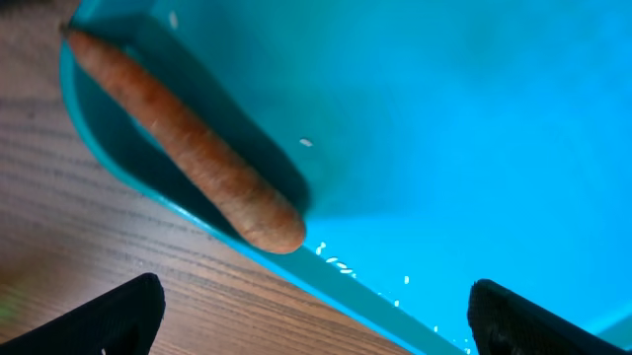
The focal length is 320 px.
what's the in-plane offset to the small crumb at (172, 14) from the tool tip's line
Measure in cm. Format: JSON Positive means right and down.

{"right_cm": -5.5, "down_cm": -7.5}

Relative to the gripper, how far over to the left or right is the teal tray at (429, 113) in cm? Format: JSON Count right as positive.

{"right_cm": 5.5}

Forward distance along the gripper's axis, fingertips to the teal tray at (429, 113) in cm? Format: JSON

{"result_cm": 8.3}

Does the TCP fall short of the small crumb at (172, 14) after 3cm along its heading? Format: JSON

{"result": true}

Relative to the hand, does the carrot at (262, 216) fall on the left or right? Format: JSON

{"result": "left"}

How far in front of the tool tip does the carrot at (262, 216) sit along the approach axis, ignoring sideways offset in cm? Format: JSON

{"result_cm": 4.9}

